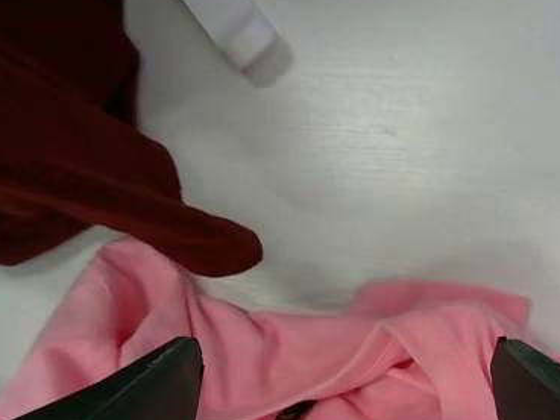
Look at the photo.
### Moving forward 1.5 inches along where it's aimed, does the hand stay short of the maroon hem @ (x=62, y=164)?
yes

### Looking at this frame, should the TCP go left to align with the maroon hem @ (x=62, y=164)?
yes

